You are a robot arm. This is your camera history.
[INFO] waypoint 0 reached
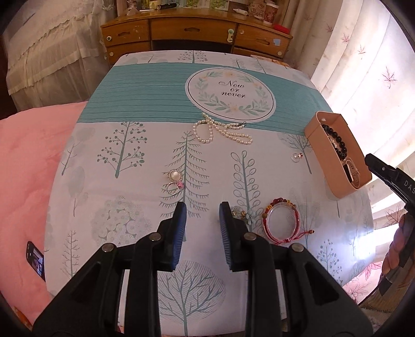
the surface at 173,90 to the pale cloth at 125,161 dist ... 18.0 cm.
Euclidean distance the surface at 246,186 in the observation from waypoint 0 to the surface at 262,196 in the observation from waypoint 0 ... 2.9 cm.
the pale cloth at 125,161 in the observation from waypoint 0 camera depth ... 21.9 cm.
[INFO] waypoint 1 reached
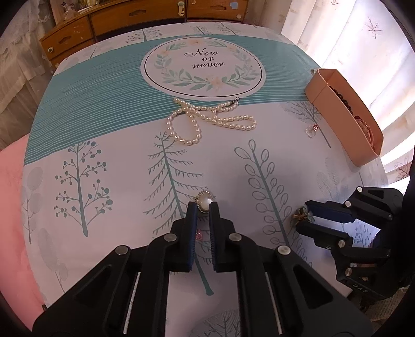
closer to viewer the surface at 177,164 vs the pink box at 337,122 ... The surface at 177,164.
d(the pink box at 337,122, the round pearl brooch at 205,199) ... 23.1 cm.
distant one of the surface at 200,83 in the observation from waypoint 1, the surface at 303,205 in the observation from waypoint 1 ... The surface at 200,83 in the observation from waypoint 1.
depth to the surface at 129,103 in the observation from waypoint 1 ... 17.4 cm.
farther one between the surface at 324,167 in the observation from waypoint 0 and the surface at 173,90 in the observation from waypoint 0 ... The surface at 173,90 in the observation from waypoint 0.
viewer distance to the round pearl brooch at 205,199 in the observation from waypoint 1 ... 13.5 cm.
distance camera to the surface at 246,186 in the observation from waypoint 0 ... 21.6 cm.
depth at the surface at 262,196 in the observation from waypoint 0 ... 21.1 cm.
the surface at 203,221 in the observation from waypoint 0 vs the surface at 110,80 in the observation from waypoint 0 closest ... The surface at 203,221 in the observation from waypoint 0.
